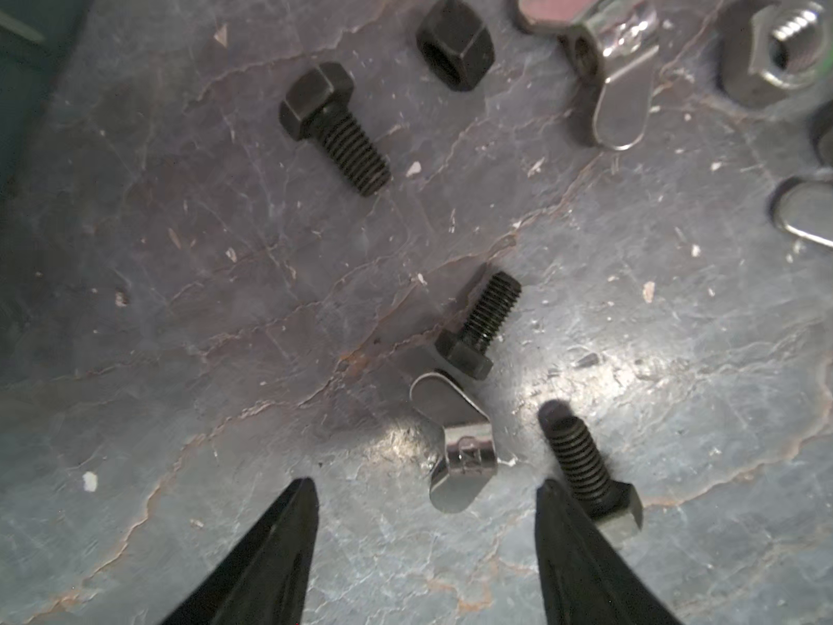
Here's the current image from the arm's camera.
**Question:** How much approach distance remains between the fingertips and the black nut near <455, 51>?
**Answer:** 5.1cm.

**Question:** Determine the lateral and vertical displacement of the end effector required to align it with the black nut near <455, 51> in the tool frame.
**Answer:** Right 1.1cm, up 10.2cm.

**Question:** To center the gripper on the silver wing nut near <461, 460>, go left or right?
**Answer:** Right.

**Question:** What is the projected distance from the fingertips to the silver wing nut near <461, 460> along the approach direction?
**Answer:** 2.3cm.

